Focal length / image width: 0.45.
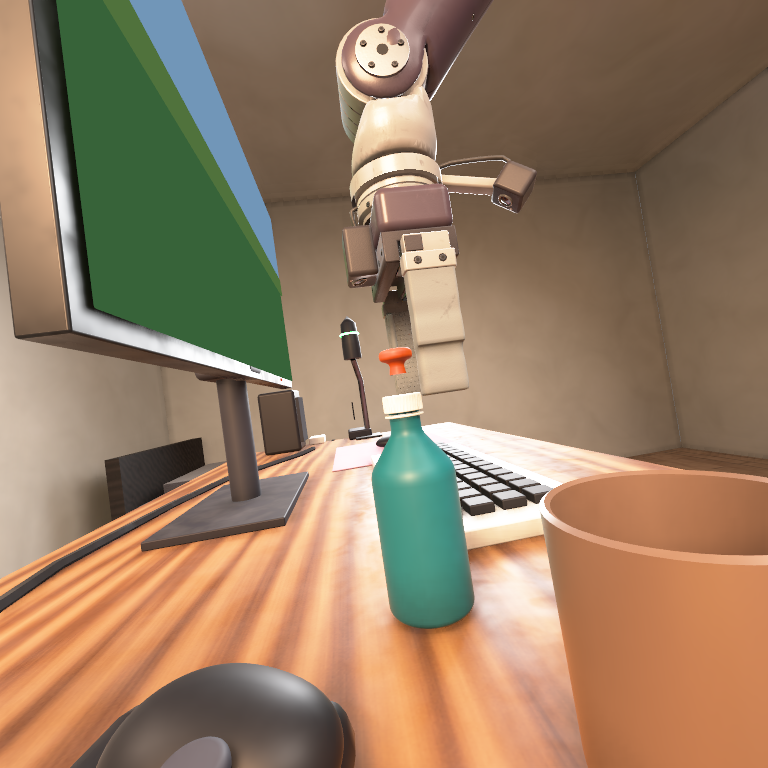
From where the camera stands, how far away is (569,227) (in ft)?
11.38

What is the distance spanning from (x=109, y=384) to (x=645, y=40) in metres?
3.81

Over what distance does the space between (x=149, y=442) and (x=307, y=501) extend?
266.1 centimetres

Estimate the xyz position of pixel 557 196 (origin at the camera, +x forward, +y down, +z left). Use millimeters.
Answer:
(3470, -1775, -1642)

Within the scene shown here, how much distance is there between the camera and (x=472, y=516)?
0.37 metres

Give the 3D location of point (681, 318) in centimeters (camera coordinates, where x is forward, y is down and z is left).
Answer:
(330.6, -59.1, -268.3)

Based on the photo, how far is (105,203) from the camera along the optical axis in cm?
24.8

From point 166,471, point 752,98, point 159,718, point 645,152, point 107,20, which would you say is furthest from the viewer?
point 645,152

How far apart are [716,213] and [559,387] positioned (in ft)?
5.82

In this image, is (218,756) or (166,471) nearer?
(218,756)

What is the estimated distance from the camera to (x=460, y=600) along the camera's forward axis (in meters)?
0.23

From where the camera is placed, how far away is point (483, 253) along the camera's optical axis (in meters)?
3.37

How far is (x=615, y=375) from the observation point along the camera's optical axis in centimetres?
344.8

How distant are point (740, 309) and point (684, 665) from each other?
3862 mm

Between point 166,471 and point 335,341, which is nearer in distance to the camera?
point 166,471

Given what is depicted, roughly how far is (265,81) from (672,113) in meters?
2.97

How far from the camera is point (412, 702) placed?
0.591ft

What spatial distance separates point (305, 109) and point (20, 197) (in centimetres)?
258.7

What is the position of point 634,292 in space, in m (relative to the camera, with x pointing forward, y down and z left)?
(3.508, -0.876, -2.397)

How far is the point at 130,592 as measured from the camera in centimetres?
35.1

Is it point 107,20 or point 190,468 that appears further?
point 190,468

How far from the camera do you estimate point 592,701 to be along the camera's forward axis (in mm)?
122

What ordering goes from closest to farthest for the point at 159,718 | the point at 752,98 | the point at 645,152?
the point at 159,718 < the point at 752,98 < the point at 645,152
